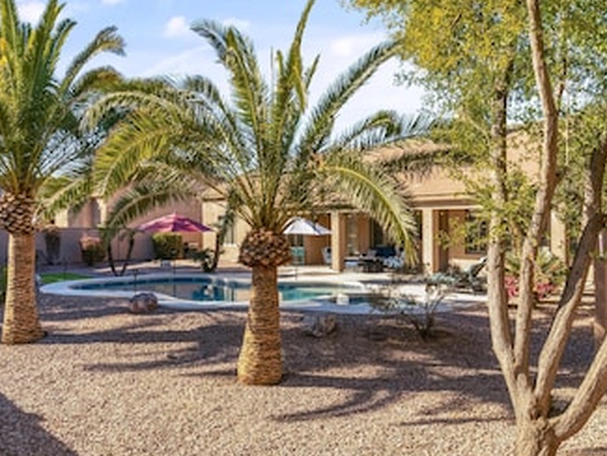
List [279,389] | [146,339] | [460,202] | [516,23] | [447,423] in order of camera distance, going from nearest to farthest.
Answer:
[516,23], [447,423], [279,389], [146,339], [460,202]

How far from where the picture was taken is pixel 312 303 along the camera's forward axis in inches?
678

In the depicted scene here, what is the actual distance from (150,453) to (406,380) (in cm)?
454

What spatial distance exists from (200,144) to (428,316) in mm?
5667

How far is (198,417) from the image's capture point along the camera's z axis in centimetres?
853

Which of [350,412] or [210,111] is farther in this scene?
[210,111]

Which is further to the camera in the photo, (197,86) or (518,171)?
(197,86)

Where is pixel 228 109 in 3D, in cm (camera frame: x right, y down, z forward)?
(-117, -184, 1045)

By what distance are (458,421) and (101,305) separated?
1051cm

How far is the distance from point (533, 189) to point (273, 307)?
4.43 m

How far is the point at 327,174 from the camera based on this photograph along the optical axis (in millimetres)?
10315

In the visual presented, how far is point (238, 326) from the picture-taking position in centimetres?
1375

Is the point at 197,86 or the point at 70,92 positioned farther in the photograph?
the point at 70,92

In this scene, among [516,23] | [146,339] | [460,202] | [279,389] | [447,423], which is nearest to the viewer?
[516,23]

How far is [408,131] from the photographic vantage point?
1059 cm

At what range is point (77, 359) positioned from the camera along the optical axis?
11.2 meters

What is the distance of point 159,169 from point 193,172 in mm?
548

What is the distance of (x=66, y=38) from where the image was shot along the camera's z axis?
42.5 feet

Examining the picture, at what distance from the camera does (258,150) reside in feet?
34.1

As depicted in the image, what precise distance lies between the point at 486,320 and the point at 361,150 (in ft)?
20.3

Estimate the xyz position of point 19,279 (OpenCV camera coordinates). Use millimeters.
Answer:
(-5438, 987, 12600)

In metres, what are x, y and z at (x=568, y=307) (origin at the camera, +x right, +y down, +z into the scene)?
(2.59, 0.78, 6.62)

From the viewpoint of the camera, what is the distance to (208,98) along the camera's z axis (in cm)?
1054
